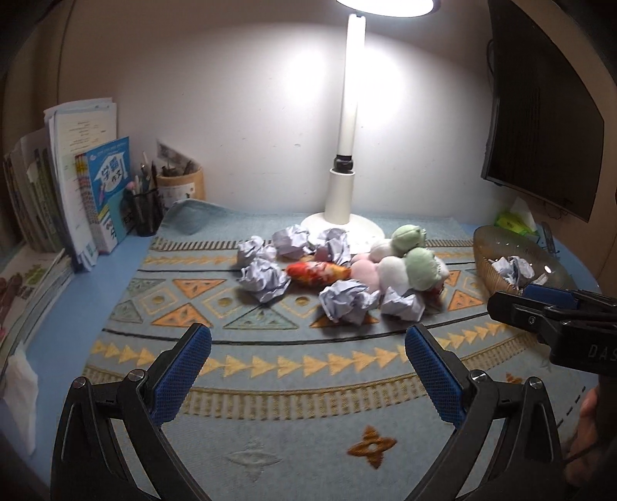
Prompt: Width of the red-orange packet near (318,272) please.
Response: 0.030 metres

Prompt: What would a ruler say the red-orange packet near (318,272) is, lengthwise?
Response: 0.079 metres

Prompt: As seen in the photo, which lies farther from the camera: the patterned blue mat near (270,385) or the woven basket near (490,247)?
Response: the woven basket

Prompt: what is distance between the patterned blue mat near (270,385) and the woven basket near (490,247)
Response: 0.462 metres

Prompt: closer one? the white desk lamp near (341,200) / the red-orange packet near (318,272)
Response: the red-orange packet

